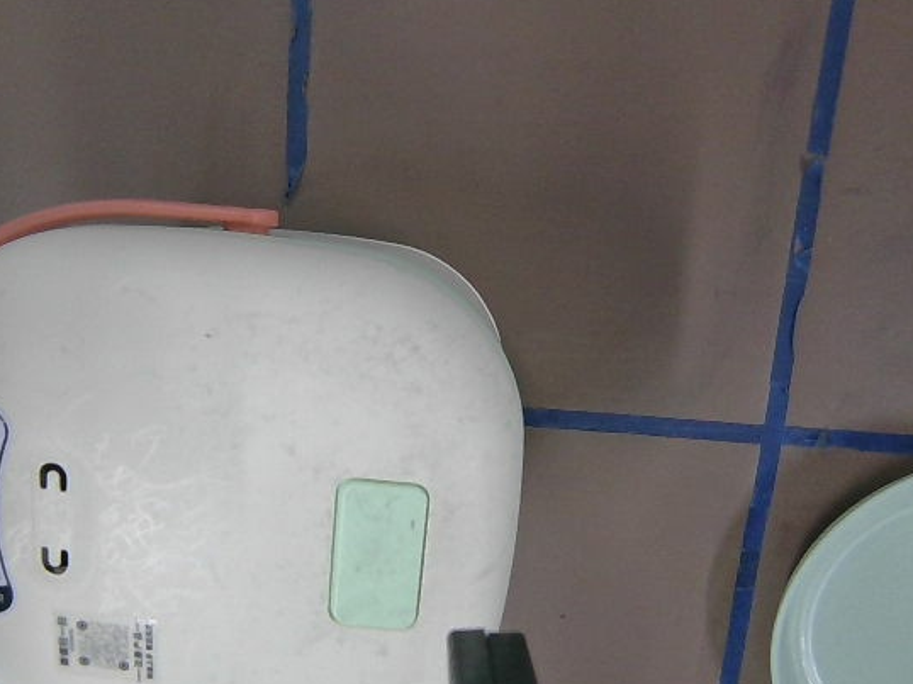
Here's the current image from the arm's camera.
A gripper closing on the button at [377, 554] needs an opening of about 2.5 cm.
